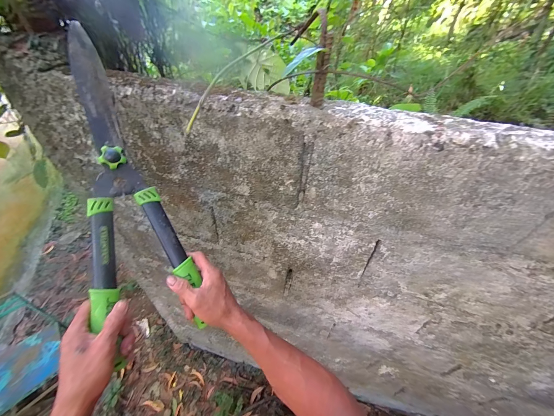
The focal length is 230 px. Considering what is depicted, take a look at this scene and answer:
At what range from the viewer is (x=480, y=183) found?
38.6 centimetres

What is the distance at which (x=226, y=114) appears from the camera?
418mm

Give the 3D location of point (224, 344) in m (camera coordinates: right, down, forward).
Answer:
(-0.305, 0.794, 1.358)

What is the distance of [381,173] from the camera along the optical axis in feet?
1.37

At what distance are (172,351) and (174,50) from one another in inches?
67.73

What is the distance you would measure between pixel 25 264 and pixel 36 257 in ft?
0.30

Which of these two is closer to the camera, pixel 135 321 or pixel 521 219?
pixel 521 219

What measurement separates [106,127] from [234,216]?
31.4 centimetres

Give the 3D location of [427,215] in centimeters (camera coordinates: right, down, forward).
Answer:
(29.1, 1.4, 45.1)

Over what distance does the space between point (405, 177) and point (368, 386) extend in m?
1.10

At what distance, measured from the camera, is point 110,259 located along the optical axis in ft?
1.21

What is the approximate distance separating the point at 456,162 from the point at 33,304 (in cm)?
269.4

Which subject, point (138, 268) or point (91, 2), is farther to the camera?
point (138, 268)

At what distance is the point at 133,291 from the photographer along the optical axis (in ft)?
6.01

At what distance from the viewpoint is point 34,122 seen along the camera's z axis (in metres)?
0.56

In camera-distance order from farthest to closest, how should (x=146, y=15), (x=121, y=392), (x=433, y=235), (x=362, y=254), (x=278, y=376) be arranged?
(x=121, y=392), (x=146, y=15), (x=362, y=254), (x=433, y=235), (x=278, y=376)

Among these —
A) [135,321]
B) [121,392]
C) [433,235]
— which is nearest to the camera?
[433,235]

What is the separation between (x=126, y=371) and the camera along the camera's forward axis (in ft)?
4.68

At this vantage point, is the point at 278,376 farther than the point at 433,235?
No

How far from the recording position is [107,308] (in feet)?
1.16

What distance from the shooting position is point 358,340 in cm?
83.2

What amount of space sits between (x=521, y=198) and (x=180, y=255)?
23.07 inches

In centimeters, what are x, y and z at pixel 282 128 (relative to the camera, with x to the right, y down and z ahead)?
(0.9, -13.8, 40.6)
